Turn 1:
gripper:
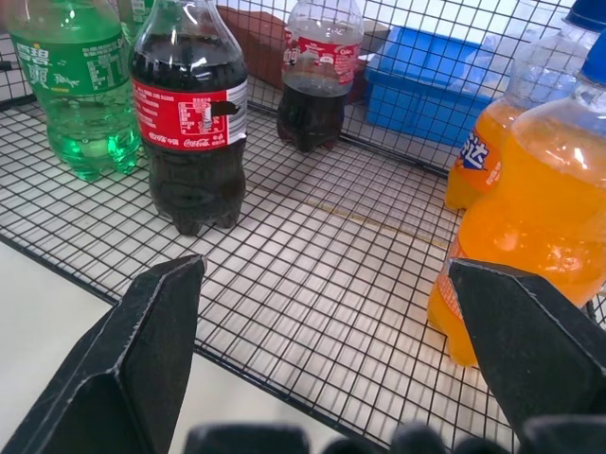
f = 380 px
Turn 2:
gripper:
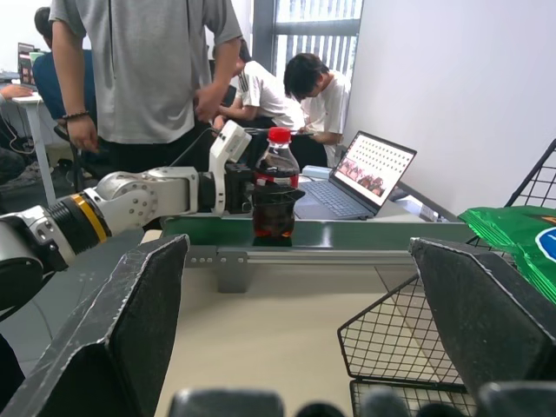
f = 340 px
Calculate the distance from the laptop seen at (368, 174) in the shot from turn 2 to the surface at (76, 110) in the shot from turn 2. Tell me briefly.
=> Just about 91.8 centimetres.
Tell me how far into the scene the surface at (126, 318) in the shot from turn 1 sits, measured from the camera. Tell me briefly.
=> 6.5 centimetres.
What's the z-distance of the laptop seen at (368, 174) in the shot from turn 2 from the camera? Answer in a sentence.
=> The depth is 112.1 centimetres.
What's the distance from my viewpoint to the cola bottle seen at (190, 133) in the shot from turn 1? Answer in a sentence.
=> The depth is 21.0 centimetres.
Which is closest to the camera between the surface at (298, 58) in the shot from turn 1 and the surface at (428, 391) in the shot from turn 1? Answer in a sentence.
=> The surface at (428, 391) in the shot from turn 1 is nearer the lens.
